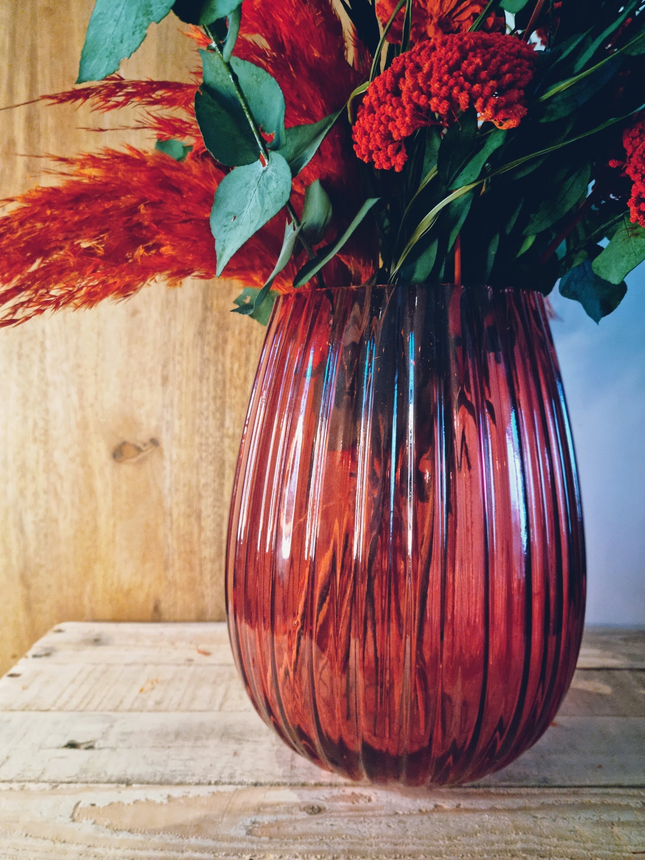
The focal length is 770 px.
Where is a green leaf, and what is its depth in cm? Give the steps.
Location: (247, 204)
Edges: (217, 273), (281, 155)
Size in pixels = √((281 − 217)² + (273 − 155)²) = 134 px
Real size ≈ 6.3 cm
Distance = focal length × real size / size in pixels = 770 × 6.3 / 134 = 36.2 cm
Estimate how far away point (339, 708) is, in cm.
41.6
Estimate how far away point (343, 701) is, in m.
0.413
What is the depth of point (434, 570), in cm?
39.8
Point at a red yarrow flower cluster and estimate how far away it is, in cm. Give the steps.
Location: (442, 91)
Edges: (352, 134), (531, 50)
Size in pixels = √((531 − 352)² + (134 − 50)²) = 198 px
Real size ≈ 8.8 cm
Distance = focal length × real size / size in pixels = 770 × 8.8 / 198 = 34.2 cm
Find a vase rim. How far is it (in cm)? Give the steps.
Location: (415, 285)
Edges: (281, 293), (539, 291)
Size in pixels = √((539 − 281)² + (293 − 291)²) = 258 px
Real size ≈ 13.7 cm
Distance = focal length × real size / size in pixels = 770 × 13.7 / 258 = 40.9 cm
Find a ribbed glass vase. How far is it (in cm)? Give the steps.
Location: (409, 533)
Edges: (409, 289), (409, 784)
Size in pixels = 784 − 289 = 495 px
Real size ≈ 26.2 cm
Distance = focal length × real size / size in pixels = 770 × 26.2 / 495 = 40.8 cm
